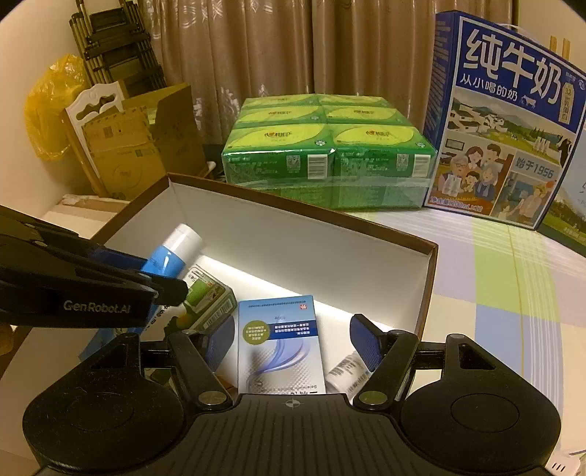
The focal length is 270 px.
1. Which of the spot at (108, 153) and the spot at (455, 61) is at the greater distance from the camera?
It's the spot at (108, 153).
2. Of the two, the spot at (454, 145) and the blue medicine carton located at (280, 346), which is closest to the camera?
The blue medicine carton located at (280, 346) is nearer the lens.
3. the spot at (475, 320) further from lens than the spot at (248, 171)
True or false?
False.
